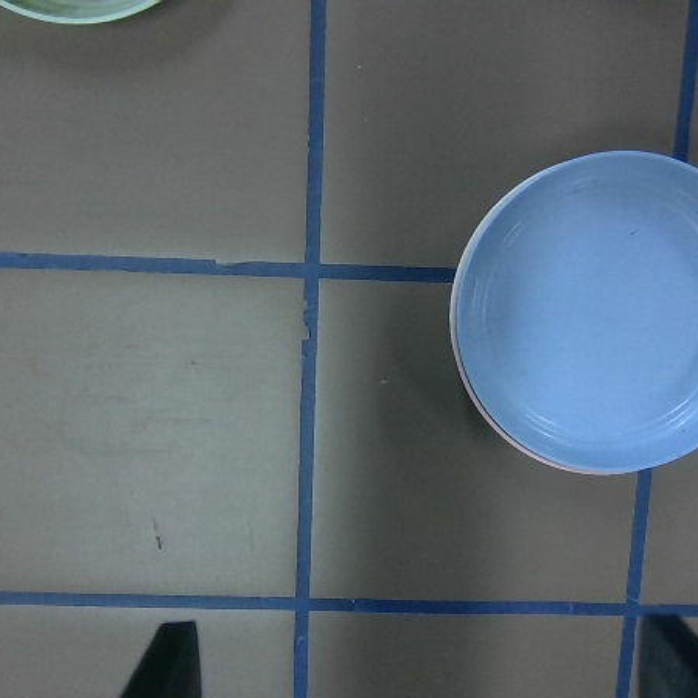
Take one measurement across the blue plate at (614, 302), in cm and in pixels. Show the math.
True span ≈ 21.5 cm
Edges: (571, 160), (658, 463)
Apparent span = √((658 − 571)² + (463 − 160)²) = 315 px
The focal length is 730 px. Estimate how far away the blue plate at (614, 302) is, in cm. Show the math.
Depth = focal length × true span / apparent span = 730 × 21.5 / 315 = 49.8 cm
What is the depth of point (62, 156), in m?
0.478
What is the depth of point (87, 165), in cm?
48.0
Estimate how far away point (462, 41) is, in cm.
47.0
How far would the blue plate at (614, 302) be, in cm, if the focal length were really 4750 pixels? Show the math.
Depth = focal length × true span / apparent span = 4750 × 21.5 / 315 = 324.2 cm
